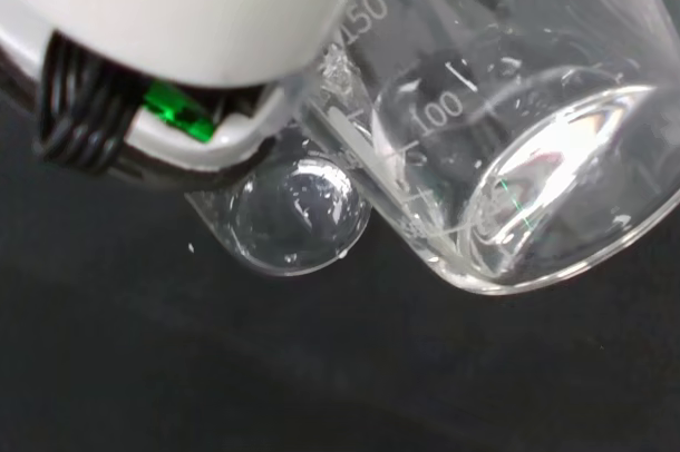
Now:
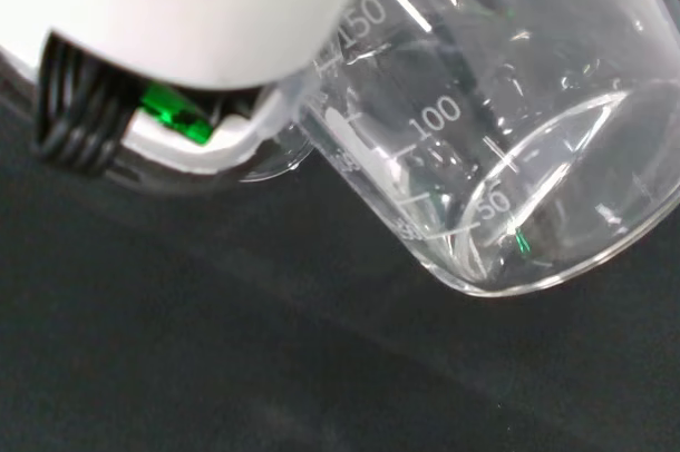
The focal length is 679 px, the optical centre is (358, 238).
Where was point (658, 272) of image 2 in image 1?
out of view
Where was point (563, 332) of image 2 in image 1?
[651, 410]
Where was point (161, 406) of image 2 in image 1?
out of view
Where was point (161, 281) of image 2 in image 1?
[207, 392]
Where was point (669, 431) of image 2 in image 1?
out of view
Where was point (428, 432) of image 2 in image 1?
out of view
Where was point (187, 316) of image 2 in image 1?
[234, 427]
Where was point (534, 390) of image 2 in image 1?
out of view
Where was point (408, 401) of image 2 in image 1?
out of view
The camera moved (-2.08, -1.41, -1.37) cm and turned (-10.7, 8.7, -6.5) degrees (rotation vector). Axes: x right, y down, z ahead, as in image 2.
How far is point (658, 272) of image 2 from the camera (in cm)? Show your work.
In image 1: out of view, so can't triangulate
Estimated depth ≈ 25.7 cm
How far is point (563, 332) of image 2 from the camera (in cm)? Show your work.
In image 1: (651, 410)
Lens distortion: small
With the camera's turn undone = (651, 410) rotated by (10.7, -8.7, 6.5) degrees = (516, 298)
Shift in x = 516 - 563 = -47 px
Pixels from centre = 516 - 358 = 158 px
Depth = (focal length · move right - pixels from centre · move ahead) / shift = (679 · (-2.08) - 158 · (-1.37)) / (-47) = (-1412.32 - (-216.46)) / (-47) = -1195.86 / (-47) = 25.4 cm
